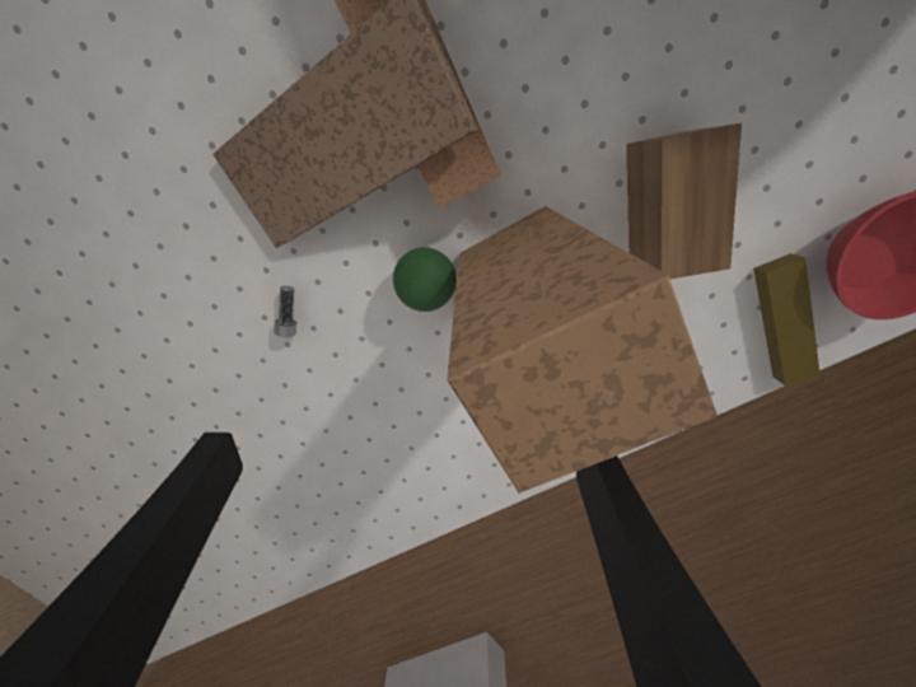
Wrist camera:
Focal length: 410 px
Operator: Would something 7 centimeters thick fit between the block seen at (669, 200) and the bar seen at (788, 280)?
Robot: no
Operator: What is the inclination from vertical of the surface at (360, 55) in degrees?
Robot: approximately 73°
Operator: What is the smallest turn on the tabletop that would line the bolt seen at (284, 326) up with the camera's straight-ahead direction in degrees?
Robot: approximately 9°
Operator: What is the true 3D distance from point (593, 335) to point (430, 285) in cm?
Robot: approximately 12 centimeters
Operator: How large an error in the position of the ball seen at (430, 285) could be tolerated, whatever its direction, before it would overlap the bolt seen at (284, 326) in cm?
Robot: approximately 6 centimeters
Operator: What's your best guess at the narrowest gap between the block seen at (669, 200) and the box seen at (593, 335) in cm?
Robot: approximately 3 centimeters
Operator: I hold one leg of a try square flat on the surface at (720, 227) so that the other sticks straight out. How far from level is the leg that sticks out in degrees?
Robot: approximately 90°
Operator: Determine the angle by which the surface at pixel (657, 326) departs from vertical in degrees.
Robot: approximately 90°
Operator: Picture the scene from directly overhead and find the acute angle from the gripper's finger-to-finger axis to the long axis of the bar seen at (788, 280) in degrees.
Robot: approximately 63°
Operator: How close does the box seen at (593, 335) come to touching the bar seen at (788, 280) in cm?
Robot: approximately 10 centimeters
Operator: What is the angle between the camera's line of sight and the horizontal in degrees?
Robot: approximately 66°
